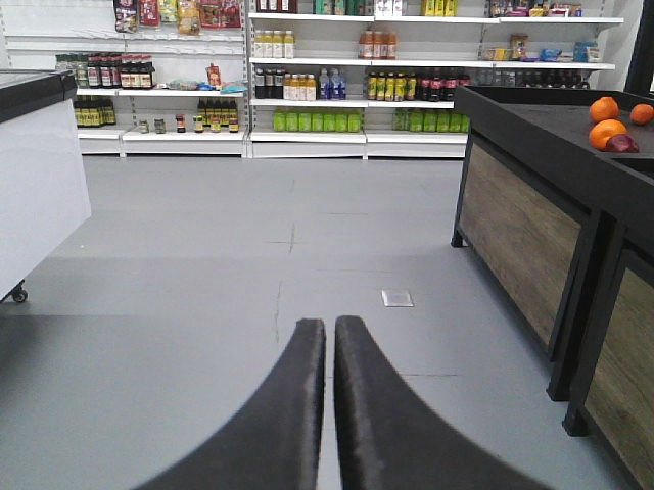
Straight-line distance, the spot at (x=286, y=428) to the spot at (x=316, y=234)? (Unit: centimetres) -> It's about 253.0 centimetres.
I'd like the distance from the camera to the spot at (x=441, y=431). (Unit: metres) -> 0.073 metres, roughly.
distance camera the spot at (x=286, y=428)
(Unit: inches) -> It's about 2.9 inches away.
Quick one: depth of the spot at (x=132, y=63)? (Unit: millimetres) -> About 3791 millimetres from the camera.
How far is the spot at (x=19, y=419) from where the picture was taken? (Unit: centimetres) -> Around 140.1 centimetres.
